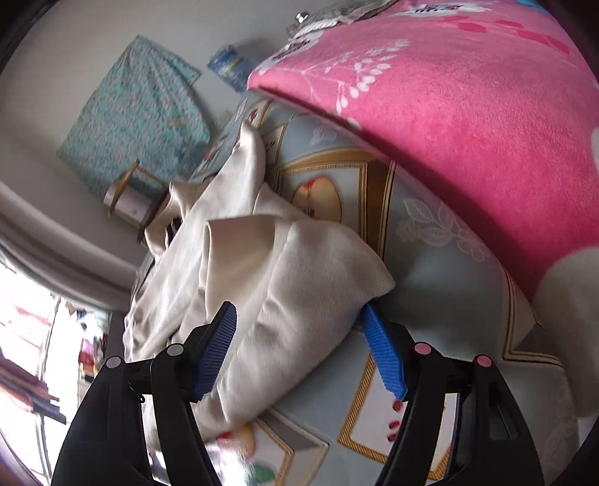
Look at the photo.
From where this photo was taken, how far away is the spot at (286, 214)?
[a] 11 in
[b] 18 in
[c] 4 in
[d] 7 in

[d] 7 in

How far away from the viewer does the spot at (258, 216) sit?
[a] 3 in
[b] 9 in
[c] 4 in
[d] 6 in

[d] 6 in

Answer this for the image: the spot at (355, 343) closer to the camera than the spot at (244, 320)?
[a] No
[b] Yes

[b] Yes

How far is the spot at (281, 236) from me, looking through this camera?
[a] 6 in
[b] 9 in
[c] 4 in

[a] 6 in

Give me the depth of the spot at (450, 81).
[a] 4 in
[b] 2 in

[a] 4 in

